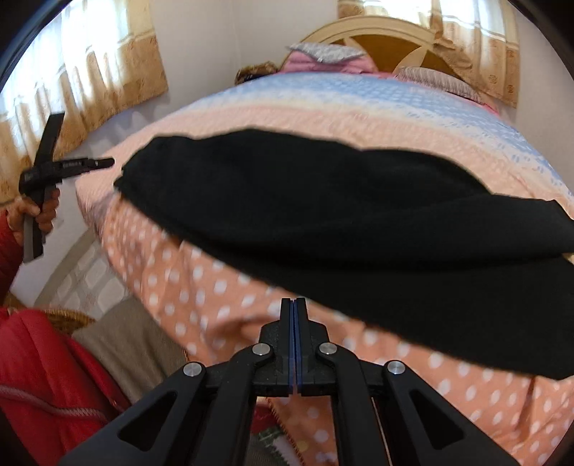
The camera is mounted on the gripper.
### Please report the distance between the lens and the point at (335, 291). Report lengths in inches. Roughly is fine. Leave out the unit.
5

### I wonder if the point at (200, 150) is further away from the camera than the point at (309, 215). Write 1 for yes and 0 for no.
1

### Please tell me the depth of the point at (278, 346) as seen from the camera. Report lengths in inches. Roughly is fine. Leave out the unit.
3

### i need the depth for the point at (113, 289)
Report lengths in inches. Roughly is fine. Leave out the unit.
36

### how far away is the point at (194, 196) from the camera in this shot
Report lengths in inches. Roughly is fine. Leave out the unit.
8

